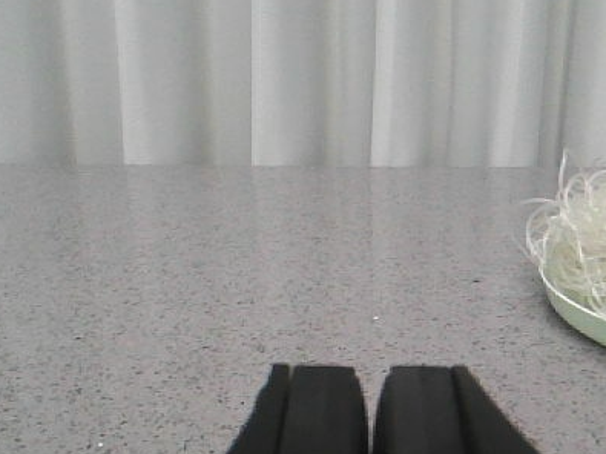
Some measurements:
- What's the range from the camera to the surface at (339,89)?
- About 79.6 cm
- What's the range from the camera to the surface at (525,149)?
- About 79.3 cm
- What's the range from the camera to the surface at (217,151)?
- About 82.4 cm
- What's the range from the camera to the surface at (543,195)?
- About 67.4 cm
